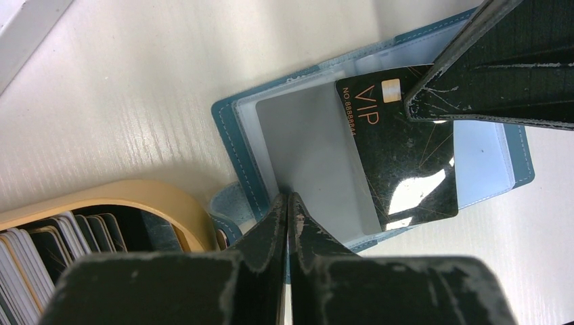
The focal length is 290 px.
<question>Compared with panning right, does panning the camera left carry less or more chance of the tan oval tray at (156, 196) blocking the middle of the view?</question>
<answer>More.</answer>
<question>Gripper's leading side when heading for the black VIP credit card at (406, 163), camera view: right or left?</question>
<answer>Right.</answer>
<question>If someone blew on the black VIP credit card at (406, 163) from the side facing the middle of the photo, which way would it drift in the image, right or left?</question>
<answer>Right.</answer>
